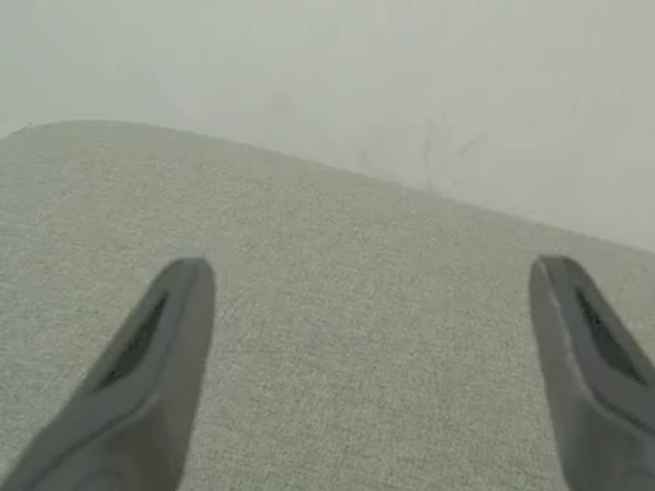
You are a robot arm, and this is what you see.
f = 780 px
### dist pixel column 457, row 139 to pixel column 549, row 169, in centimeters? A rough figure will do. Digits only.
9

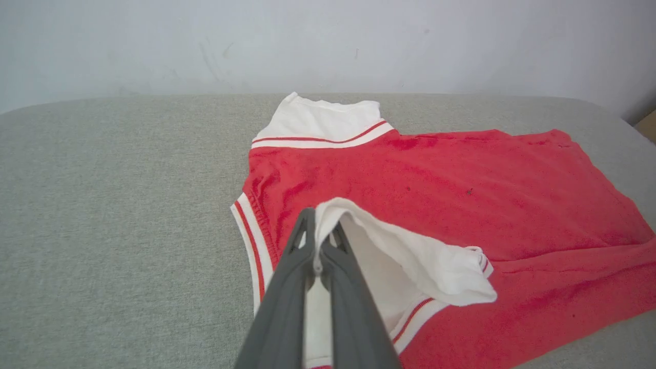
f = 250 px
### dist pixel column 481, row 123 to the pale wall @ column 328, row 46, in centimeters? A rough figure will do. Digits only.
28

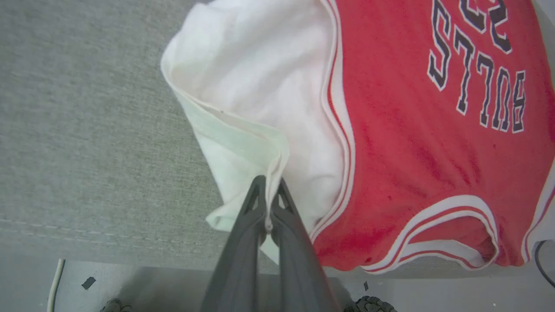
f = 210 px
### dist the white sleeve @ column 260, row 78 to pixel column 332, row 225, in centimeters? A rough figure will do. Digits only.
9

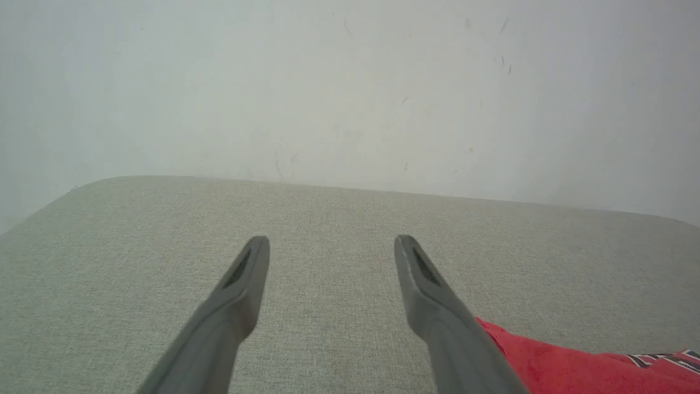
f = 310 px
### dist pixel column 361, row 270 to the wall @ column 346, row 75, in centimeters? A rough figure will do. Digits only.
40

